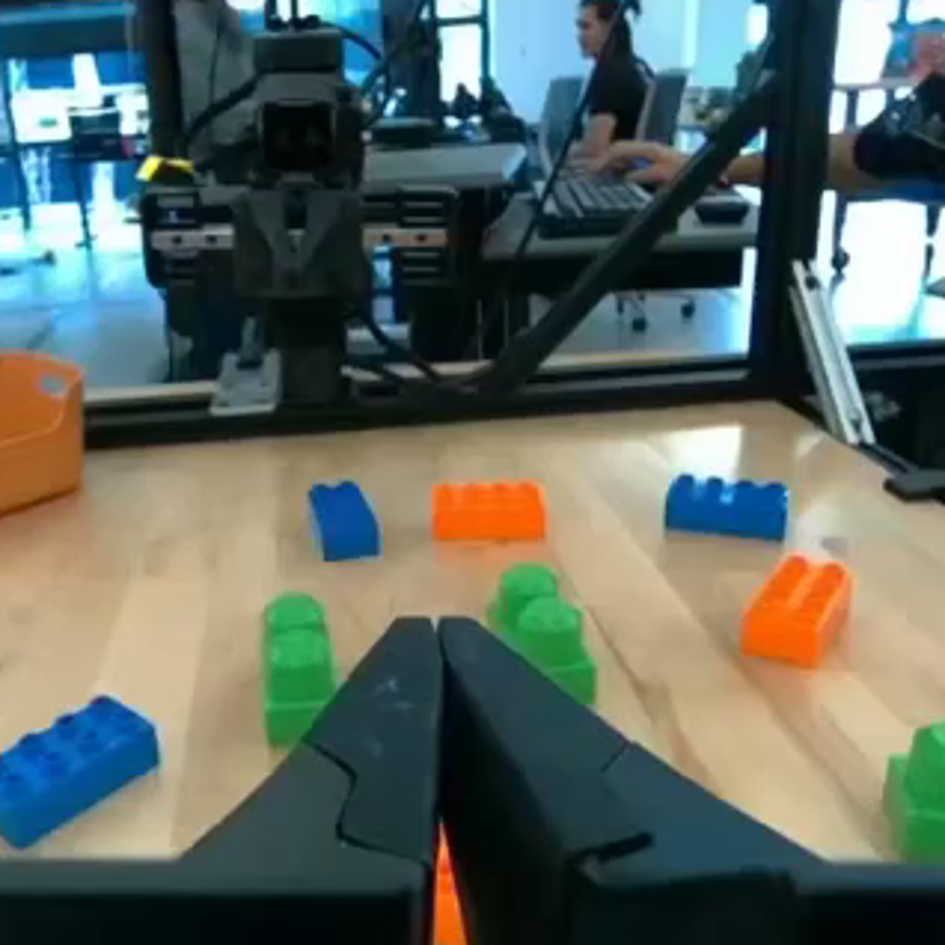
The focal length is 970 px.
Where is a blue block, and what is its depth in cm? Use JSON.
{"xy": [34, 786], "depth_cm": 33.9}
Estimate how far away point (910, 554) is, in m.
0.49
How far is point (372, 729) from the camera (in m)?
0.08
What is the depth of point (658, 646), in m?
0.43
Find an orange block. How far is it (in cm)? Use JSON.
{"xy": [794, 616], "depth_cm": 40.8}
